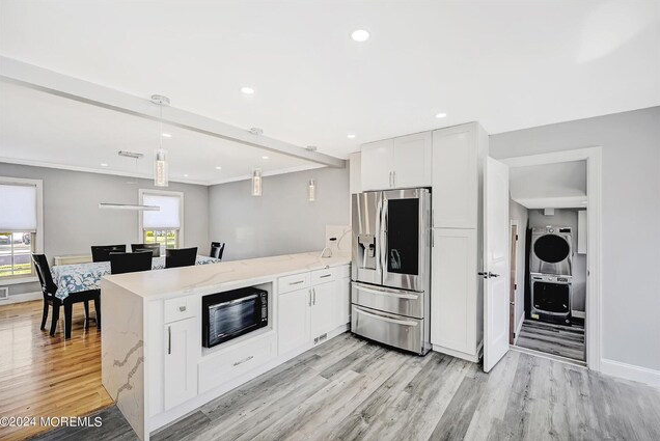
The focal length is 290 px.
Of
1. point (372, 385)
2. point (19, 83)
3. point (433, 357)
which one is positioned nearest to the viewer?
point (19, 83)

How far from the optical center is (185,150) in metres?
4.33

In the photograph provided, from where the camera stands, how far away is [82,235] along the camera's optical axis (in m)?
5.62

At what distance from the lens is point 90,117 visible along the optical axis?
9.60ft

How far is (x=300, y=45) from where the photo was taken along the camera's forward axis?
1697 millimetres

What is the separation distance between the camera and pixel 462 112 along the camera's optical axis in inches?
106

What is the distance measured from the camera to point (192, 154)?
179 inches

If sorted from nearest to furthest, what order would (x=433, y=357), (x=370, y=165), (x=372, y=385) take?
(x=372, y=385) < (x=433, y=357) < (x=370, y=165)

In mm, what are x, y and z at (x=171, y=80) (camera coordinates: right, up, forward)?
(-1156, 1023, 2119)

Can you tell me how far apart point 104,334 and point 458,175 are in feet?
11.6

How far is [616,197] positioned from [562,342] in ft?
8.20

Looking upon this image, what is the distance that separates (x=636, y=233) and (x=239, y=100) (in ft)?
12.2

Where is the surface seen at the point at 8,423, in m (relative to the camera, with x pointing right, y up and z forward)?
(-2.23, -1.41, 2.02)

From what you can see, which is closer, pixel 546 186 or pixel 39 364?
pixel 39 364

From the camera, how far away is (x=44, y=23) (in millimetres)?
1512

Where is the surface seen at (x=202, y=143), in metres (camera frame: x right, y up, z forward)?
(-1.73, 1.05, 3.96)

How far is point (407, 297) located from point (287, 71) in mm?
2470

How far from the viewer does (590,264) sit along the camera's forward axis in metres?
2.80

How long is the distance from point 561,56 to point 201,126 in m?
2.85

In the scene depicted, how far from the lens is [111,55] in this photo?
5.90 feet

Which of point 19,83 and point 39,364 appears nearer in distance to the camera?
point 19,83

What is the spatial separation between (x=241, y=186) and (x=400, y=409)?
5732 millimetres

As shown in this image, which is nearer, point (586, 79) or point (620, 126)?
point (586, 79)
